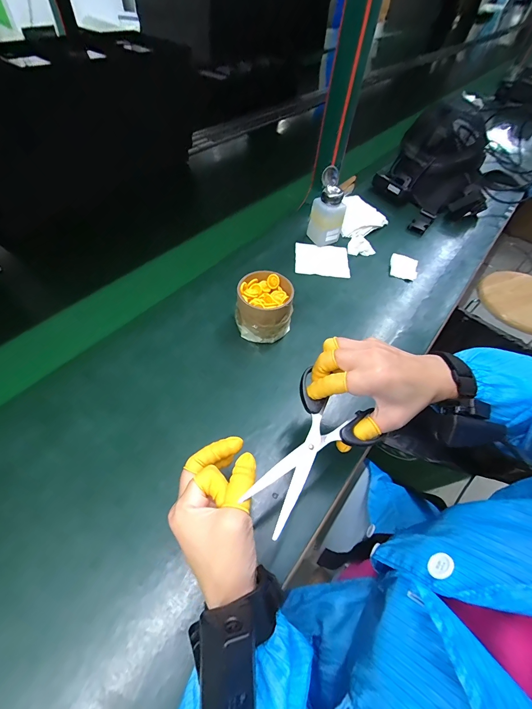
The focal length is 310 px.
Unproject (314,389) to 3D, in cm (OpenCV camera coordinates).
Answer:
(4.8, 3.5, 30.4)

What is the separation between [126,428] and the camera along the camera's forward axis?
1.230 ft

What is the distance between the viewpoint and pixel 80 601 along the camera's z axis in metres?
0.280

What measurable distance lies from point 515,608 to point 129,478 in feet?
1.129

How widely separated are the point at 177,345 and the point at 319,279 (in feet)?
0.931

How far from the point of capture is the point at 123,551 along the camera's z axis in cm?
30.5

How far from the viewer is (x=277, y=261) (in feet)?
1.885

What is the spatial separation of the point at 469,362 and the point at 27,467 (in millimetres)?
505

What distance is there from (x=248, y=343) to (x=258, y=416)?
122 millimetres

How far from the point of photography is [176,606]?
0.934 ft

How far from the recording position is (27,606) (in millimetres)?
277

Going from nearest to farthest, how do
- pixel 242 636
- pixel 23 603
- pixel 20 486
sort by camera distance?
pixel 242 636
pixel 23 603
pixel 20 486

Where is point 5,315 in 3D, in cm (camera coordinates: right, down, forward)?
(-53.0, -7.9, 62.3)

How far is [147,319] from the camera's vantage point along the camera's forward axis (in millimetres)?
477

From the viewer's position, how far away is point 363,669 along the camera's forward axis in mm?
222

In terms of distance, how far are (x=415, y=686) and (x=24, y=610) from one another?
32.2 centimetres

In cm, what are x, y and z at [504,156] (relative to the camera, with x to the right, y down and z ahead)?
(73.0, -60.6, 93.7)

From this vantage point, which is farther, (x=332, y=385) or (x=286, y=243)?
(x=286, y=243)

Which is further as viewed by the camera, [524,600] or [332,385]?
[332,385]

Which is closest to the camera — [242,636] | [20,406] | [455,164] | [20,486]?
[242,636]

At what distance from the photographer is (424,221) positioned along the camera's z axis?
681 millimetres

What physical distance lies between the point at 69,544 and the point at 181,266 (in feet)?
1.619

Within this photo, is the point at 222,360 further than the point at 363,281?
No
